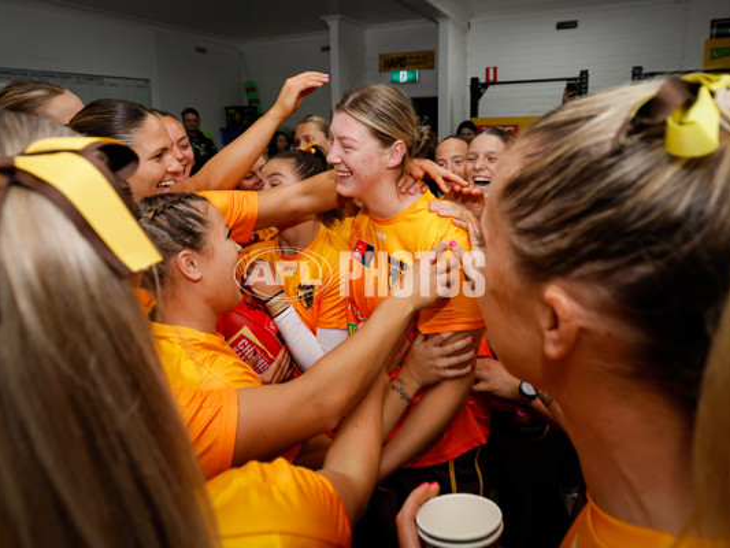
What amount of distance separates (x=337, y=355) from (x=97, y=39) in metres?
10.5

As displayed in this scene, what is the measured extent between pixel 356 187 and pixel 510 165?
54.9 inches

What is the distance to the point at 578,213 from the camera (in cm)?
70

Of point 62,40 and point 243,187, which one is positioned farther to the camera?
point 62,40

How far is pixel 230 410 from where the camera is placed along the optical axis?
117 cm

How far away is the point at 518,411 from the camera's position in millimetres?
2159

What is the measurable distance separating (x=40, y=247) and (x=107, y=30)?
36.6 ft

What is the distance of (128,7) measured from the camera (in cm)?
911

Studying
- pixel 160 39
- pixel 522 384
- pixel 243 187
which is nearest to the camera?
pixel 522 384

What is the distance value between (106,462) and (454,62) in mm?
10189

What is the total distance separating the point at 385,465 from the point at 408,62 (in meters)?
11.0

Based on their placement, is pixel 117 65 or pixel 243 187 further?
pixel 117 65

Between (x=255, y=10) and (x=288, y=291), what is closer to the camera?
(x=288, y=291)

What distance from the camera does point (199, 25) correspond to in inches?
424

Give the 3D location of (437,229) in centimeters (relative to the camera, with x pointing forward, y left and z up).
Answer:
(199, -29, 18)

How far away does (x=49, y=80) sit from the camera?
871 cm

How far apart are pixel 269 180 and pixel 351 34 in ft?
30.1

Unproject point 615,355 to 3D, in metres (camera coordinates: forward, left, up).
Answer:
(0.72, -0.36, -0.12)

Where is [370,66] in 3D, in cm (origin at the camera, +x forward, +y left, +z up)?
(1162, -13, 480)

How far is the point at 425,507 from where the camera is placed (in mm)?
1078

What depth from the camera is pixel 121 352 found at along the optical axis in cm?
58

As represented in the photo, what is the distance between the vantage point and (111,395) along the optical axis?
557 mm

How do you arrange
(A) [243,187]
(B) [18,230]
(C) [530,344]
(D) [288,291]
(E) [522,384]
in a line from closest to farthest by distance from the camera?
1. (B) [18,230]
2. (C) [530,344]
3. (E) [522,384]
4. (D) [288,291]
5. (A) [243,187]
